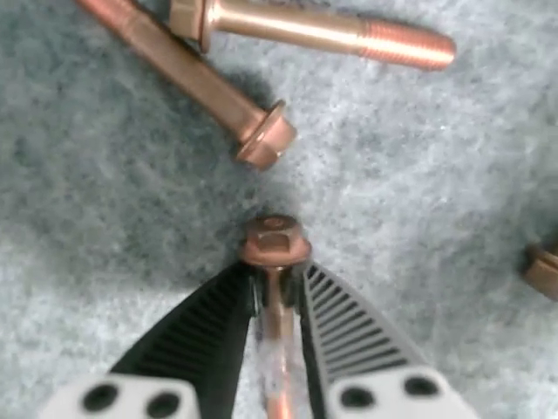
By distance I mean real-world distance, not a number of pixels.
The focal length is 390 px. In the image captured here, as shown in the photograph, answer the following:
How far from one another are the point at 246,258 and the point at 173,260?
2.2 cm

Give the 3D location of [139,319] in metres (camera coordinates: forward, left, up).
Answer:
(0.117, 0.042, -0.033)

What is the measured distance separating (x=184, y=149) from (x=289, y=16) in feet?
0.145

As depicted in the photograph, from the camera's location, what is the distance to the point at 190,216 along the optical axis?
0.371 feet

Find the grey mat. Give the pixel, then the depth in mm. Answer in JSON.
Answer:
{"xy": [418, 175], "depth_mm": 123}

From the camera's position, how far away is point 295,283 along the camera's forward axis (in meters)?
0.111

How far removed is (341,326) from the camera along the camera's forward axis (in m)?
0.096

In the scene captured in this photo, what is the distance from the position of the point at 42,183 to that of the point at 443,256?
0.401 ft

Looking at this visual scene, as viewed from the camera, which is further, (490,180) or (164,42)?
(490,180)

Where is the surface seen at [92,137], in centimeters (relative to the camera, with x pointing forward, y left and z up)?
(10.4, 4.9, 1.9)

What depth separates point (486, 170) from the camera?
0.416 ft

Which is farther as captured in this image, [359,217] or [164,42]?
[359,217]

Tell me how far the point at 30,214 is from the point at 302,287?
0.250 ft

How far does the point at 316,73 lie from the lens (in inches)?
4.34

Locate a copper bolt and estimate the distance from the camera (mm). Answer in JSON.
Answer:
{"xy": [275, 240], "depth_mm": 107}

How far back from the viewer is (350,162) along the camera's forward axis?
0.387 ft

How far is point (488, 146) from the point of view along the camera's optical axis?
12.5 cm

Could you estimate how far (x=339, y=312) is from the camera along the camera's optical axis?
0.101 meters
